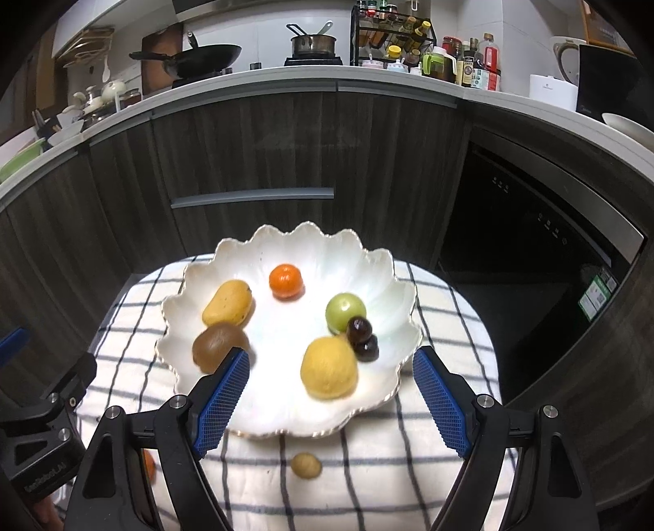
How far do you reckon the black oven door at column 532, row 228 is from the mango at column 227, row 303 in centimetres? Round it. 58 centimetres
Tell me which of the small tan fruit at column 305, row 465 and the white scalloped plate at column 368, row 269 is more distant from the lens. The white scalloped plate
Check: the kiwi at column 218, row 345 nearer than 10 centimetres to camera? No
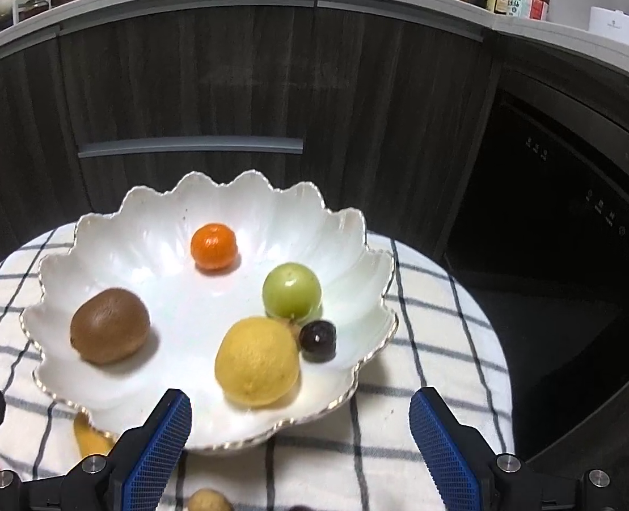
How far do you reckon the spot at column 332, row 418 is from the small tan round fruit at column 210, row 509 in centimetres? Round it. 11 centimetres
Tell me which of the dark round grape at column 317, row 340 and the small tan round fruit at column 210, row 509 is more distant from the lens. The dark round grape
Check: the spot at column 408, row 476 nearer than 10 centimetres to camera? No
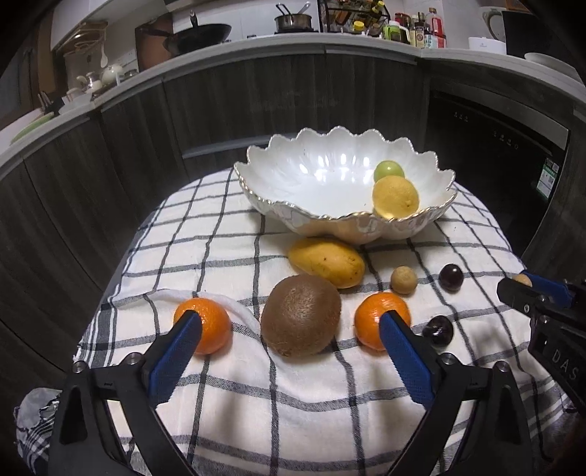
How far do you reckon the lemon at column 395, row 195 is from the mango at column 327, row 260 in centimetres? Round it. 11 centimetres
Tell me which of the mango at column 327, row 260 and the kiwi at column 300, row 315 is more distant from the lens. The mango
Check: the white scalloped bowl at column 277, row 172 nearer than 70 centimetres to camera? Yes
